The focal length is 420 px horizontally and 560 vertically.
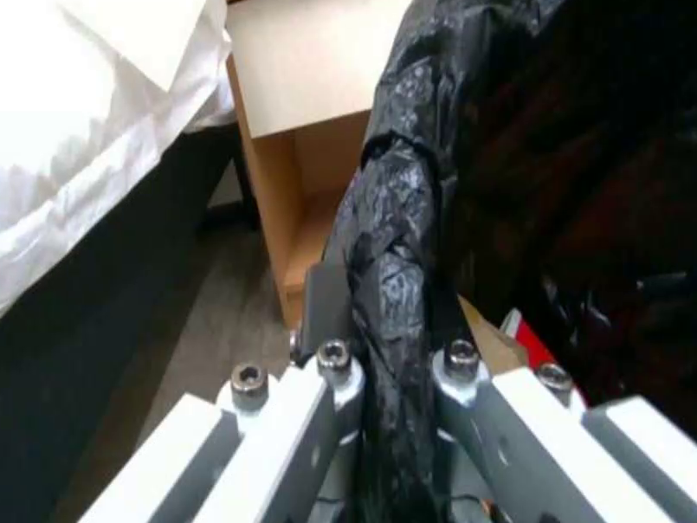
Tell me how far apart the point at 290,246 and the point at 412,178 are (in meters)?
0.739

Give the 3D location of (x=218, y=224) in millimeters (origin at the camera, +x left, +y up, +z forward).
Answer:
(356, 76, 1147)

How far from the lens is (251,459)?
0.230 ft

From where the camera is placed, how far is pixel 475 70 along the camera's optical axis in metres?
0.117

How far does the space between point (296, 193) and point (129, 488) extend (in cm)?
87.4

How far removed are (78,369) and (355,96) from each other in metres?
0.441

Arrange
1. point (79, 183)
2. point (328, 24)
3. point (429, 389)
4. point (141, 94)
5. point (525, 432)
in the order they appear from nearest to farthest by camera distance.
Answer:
1. point (525, 432)
2. point (429, 389)
3. point (79, 183)
4. point (141, 94)
5. point (328, 24)

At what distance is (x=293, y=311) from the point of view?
0.797 metres

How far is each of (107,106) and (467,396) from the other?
39.5cm

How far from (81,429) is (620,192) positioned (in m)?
0.447

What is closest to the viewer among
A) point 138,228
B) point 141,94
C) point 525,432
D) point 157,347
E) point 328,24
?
point 525,432

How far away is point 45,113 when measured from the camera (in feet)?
1.012

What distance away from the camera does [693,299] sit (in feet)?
0.678

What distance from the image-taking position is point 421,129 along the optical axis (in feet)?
0.362

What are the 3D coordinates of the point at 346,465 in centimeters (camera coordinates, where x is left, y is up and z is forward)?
(0.0, -3.5, 9.7)

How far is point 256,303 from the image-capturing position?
87.9 centimetres

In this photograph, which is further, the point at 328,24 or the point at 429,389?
the point at 328,24

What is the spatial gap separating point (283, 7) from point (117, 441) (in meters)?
0.577

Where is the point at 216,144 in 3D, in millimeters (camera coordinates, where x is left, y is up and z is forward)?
(253, 169, 802)

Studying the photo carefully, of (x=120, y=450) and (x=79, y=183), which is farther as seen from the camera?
(x=120, y=450)

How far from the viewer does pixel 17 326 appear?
32.7 centimetres

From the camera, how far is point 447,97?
0.113 meters

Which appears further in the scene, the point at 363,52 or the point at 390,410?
the point at 363,52
